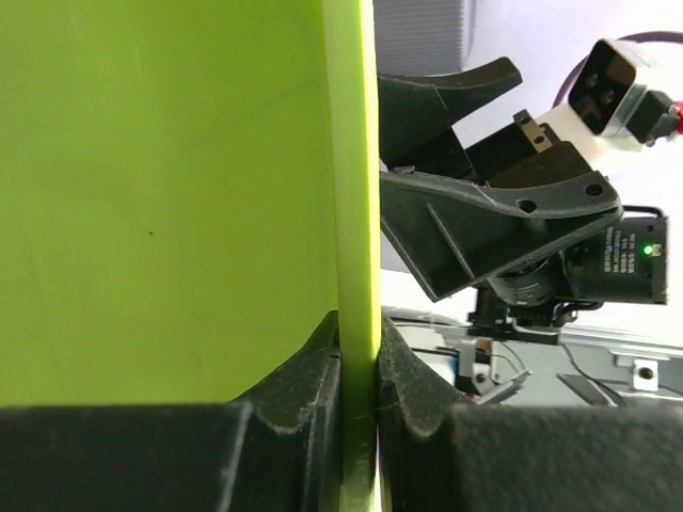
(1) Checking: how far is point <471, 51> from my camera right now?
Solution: 683 mm
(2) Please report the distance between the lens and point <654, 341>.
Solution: 842 mm
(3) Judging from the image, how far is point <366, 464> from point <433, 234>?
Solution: 136 mm
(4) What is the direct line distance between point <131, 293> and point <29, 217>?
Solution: 50 mm
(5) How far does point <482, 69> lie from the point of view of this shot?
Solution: 289 mm
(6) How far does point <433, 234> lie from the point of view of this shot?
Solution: 226 mm
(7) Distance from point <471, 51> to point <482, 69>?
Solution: 450 mm
